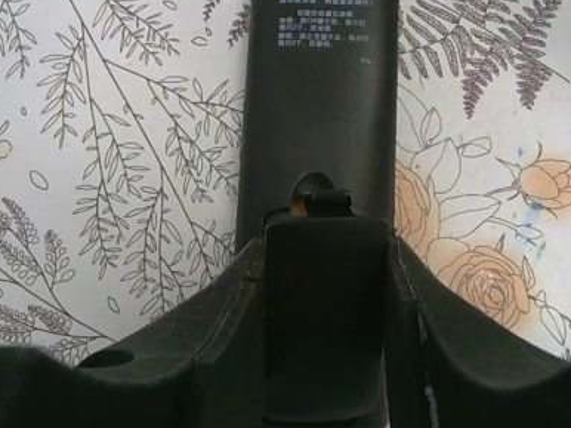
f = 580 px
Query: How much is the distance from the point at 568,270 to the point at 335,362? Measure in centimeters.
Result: 8.5 cm.
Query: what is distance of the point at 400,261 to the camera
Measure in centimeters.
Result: 12.3 cm.
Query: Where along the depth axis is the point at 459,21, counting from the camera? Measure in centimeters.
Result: 18.3 cm.
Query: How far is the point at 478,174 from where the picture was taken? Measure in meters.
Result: 0.177 m.
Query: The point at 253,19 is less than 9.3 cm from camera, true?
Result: No.
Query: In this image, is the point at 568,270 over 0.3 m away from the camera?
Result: No.
